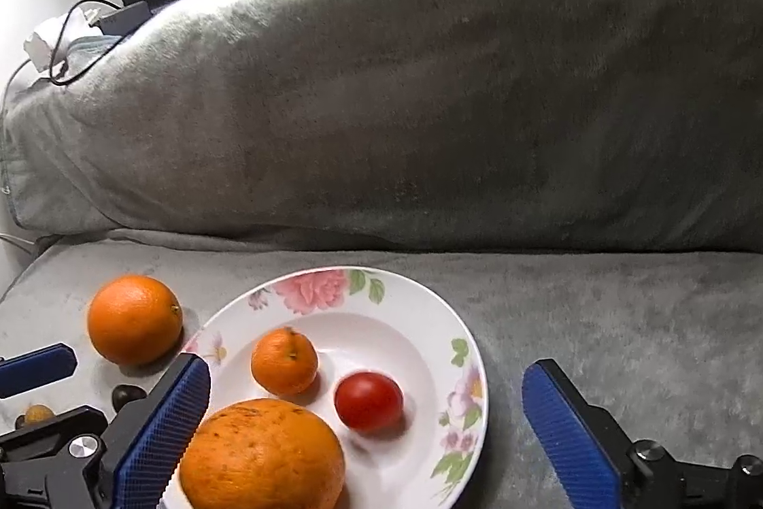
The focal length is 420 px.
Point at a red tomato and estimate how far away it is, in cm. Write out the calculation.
Pixel: (366, 398)
Edge pixels: (335, 407), (402, 394)
Span in the image = √((402 - 335)² + (407 - 394)²) = 68 px
Real span ≈ 3.2 cm
Distance from the camera = focal length · real span / span in the image = 420 · 3.2 / 68 = 19.8 cm
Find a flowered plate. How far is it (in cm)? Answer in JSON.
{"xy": [366, 318], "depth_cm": 24.2}
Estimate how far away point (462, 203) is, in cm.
27.0
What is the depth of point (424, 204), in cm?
27.9
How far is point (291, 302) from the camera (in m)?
0.257
